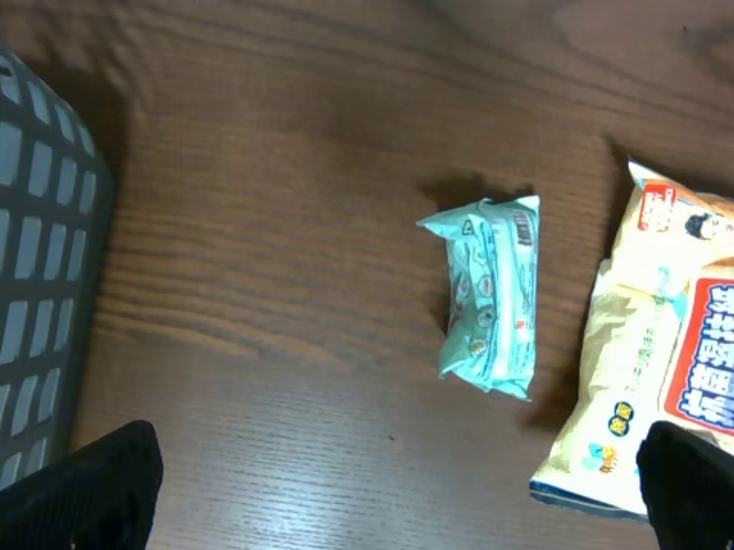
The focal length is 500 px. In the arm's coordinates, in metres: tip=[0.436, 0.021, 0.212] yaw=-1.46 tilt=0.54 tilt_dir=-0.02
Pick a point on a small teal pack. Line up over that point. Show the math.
Small teal pack: at (488, 229)
Where the gripper would land: (366, 357)
Error right in the picture ~ 0.067 m
Error up in the picture ~ 0.074 m
Picture right, in the arm's axes = (cos(yaw), sin(yaw)) = (cos(-1.46), sin(-1.46)) = (0.111, -0.994)
Picture up, in the arm's axes = (-sin(yaw), cos(yaw)) = (0.994, 0.111)
Move = error right * picture right + error up * picture up = 0.067 * (0.111, -0.994) + 0.074 * (0.994, 0.111) = (0.081, -0.058) m
Target = tip + move = (0.436, 0.021) + (0.081, -0.058) = (0.517, -0.037) m
Length of the move = sqrt(0.081**2 + (-0.058)**2) = 0.100 m
Lined up already (within 0.02 m)? 0.100 >= 0.02, so no
